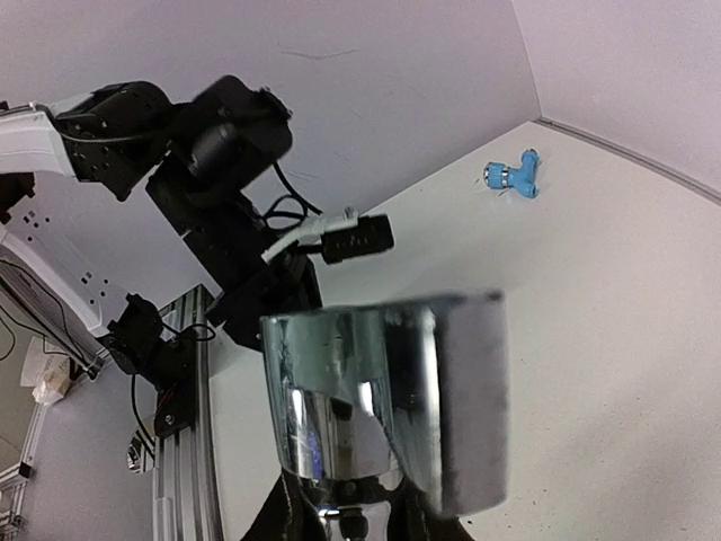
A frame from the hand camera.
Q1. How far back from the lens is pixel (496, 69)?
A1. around 61.3cm

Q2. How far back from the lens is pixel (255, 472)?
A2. around 37.7cm

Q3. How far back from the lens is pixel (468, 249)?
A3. around 49.1cm

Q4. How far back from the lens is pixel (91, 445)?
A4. around 51.2cm

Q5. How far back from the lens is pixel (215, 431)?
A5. around 44.5cm

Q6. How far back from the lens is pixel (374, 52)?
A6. around 54.8cm

